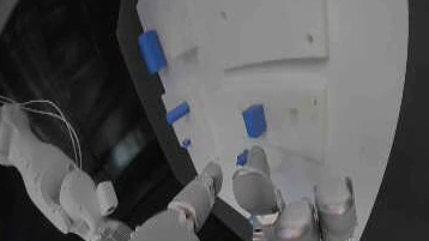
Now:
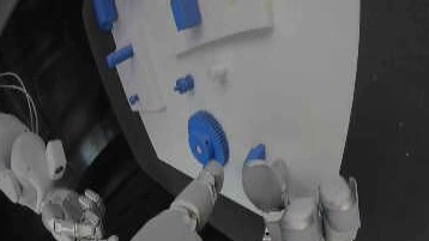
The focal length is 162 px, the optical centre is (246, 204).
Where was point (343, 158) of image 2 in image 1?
[364, 240]
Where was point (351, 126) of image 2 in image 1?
[372, 225]
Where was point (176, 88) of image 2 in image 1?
[239, 163]
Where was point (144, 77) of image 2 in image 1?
[199, 131]
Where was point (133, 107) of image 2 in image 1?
[182, 144]
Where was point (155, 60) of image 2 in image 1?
[211, 121]
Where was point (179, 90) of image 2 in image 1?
[240, 164]
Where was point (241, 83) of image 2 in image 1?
[296, 176]
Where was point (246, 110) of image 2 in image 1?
[297, 193]
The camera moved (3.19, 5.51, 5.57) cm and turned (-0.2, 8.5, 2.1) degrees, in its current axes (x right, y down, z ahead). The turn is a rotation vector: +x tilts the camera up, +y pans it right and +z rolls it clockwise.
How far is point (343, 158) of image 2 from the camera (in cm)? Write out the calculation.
In image 1: (364, 240)
Lens distortion: too large to triangulate
Estimated depth ≈ 11.2 cm
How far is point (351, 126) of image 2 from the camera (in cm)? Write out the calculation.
In image 1: (372, 225)
Lens distortion: too large to triangulate
Estimated depth ≈ 9.4 cm
